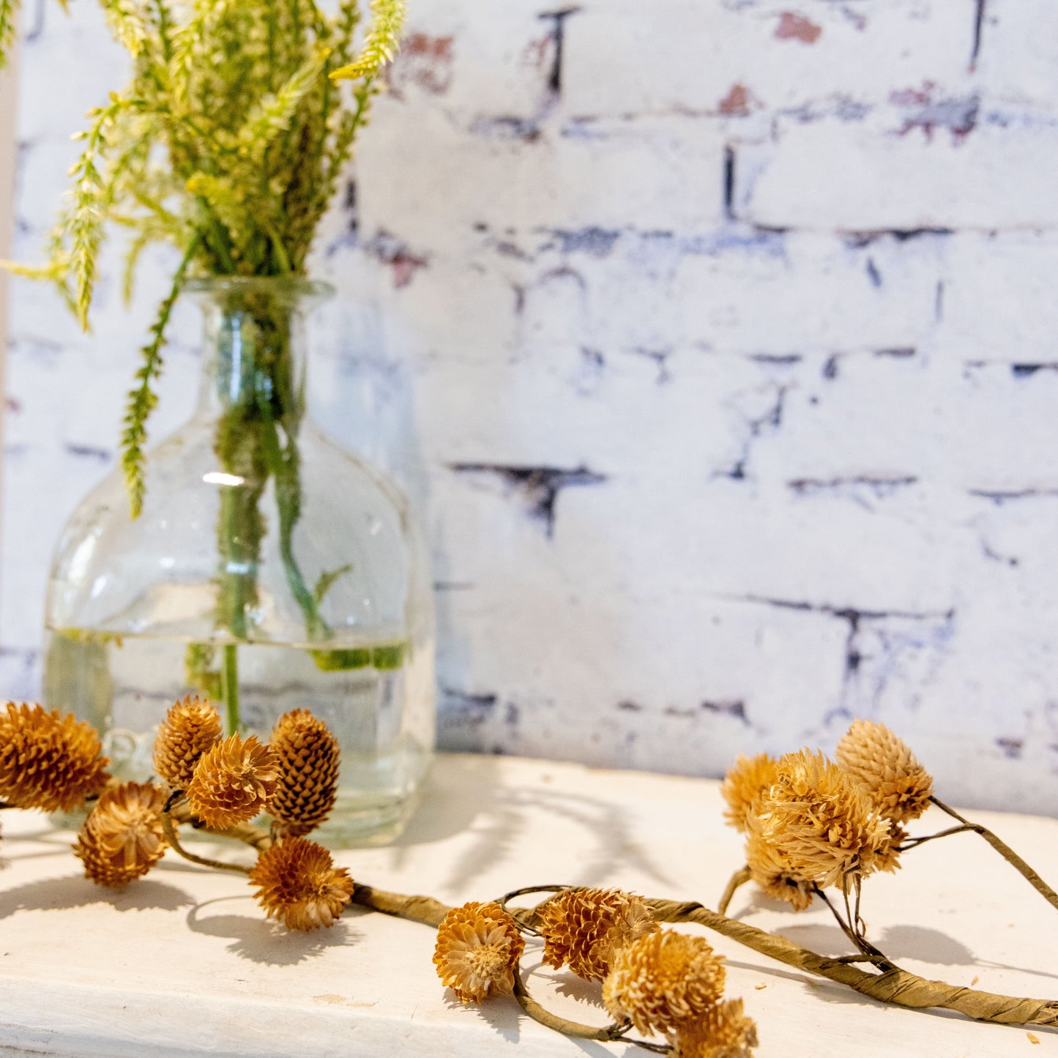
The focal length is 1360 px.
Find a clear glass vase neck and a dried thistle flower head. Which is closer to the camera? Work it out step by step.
Clear glass vase neck: pixel (254, 343), depth ≈ 40.4 cm
Dried thistle flower head: pixel (821, 820), depth ≈ 31.2 cm
Comparison: 31.2 < 40.4
Closer to the camera: dried thistle flower head
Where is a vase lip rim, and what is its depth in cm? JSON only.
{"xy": [261, 285], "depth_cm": 39.7}
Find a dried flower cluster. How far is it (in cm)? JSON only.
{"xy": [825, 812], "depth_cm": 31.2}
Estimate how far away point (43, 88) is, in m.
0.50
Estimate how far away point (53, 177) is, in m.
0.50
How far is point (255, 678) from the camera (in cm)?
39.7
